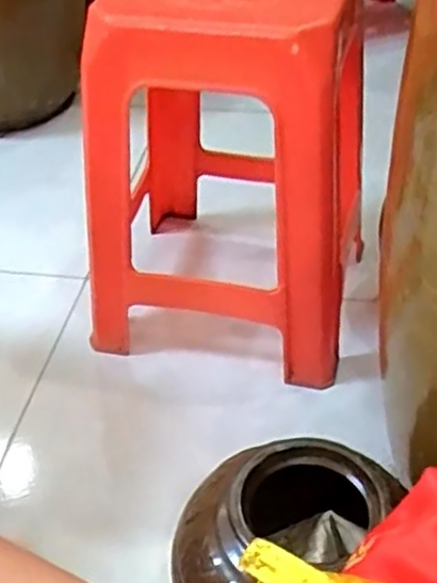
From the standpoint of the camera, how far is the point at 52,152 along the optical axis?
4.639ft

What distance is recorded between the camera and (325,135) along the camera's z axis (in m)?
0.817

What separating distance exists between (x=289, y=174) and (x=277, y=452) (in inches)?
13.21

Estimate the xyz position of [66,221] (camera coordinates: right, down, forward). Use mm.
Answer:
(-260, -119, 1283)

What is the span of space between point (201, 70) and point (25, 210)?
23.41 inches

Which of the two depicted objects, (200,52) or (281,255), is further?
(281,255)

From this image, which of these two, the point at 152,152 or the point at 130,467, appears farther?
the point at 152,152

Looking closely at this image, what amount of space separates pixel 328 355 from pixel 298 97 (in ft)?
1.179

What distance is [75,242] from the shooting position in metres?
1.212

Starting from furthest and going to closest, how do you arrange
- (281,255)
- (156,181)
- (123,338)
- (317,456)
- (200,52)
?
1. (156,181)
2. (123,338)
3. (281,255)
4. (200,52)
5. (317,456)

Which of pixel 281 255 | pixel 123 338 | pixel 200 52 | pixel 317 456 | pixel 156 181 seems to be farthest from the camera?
pixel 156 181

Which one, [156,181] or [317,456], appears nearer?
[317,456]

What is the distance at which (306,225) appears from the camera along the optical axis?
866 mm

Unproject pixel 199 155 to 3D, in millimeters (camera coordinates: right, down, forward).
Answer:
(-29, -212, 1183)

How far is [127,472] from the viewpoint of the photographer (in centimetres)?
92.4

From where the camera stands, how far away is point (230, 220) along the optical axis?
124.6cm

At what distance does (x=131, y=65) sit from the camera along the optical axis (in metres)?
0.809

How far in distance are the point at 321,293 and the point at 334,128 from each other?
0.666ft

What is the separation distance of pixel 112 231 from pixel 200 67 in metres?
0.243

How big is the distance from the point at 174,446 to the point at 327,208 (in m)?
0.356

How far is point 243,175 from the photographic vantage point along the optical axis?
1217mm

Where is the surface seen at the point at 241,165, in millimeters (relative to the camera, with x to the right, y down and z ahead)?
(37, -200, 1211)

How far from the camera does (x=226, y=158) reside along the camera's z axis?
1196 millimetres
